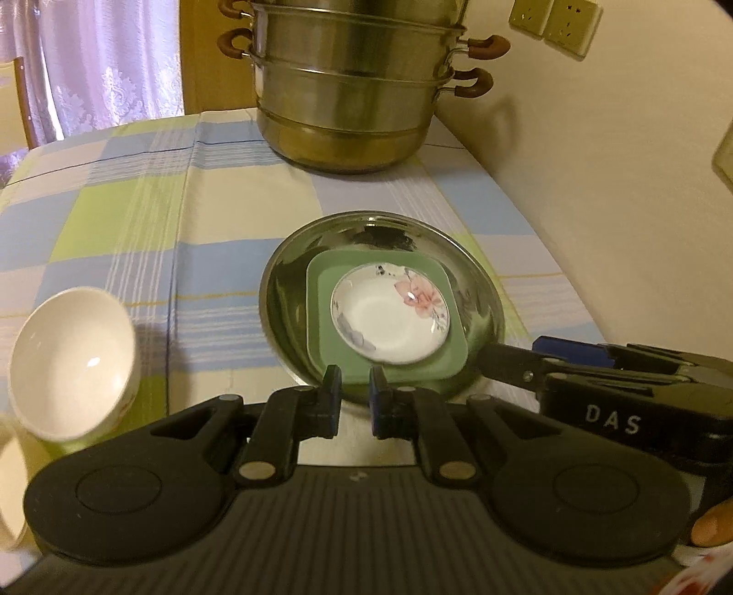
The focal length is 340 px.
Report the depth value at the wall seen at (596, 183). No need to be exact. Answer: The camera is 34 cm from the wall seen at (596, 183).
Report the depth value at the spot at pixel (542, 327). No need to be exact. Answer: The camera is 34 cm from the spot at pixel (542, 327).
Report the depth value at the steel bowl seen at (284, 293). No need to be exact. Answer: The camera is 29 cm from the steel bowl seen at (284, 293).
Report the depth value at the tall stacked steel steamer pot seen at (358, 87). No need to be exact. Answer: The camera is 33 cm from the tall stacked steel steamer pot seen at (358, 87).
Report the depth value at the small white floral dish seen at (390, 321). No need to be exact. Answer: The camera is 31 cm from the small white floral dish seen at (390, 321).
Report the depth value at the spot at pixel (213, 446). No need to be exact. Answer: The camera is 7 cm from the spot at pixel (213, 446).
